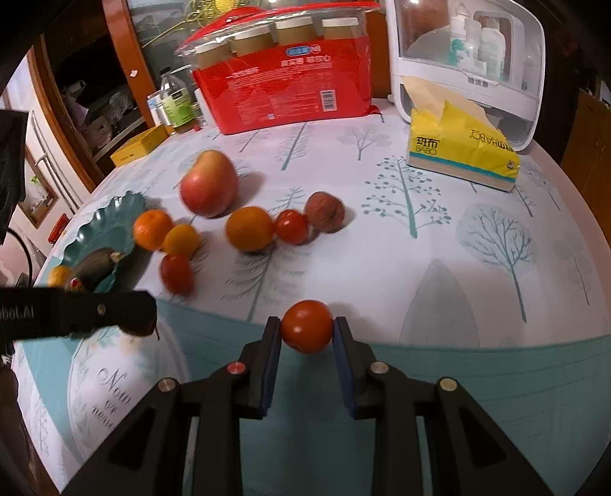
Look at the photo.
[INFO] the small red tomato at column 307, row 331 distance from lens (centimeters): 11.1
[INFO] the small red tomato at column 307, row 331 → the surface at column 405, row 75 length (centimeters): 34.3
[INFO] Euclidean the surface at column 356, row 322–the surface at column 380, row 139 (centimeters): 25.7
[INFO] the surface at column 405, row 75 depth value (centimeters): 22.4
